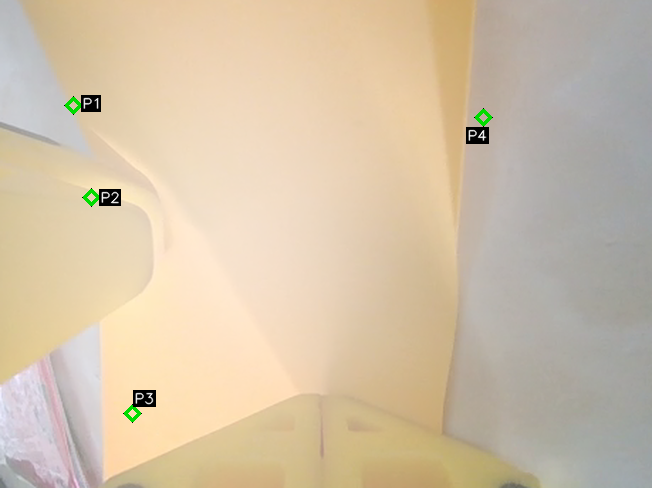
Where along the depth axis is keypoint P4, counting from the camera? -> 60 millimetres
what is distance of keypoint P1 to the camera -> 134 millimetres
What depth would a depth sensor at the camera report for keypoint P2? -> 90 millimetres
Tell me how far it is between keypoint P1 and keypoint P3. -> 85 millimetres
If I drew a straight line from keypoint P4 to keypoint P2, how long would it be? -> 63 millimetres
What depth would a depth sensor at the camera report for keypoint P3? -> 157 millimetres
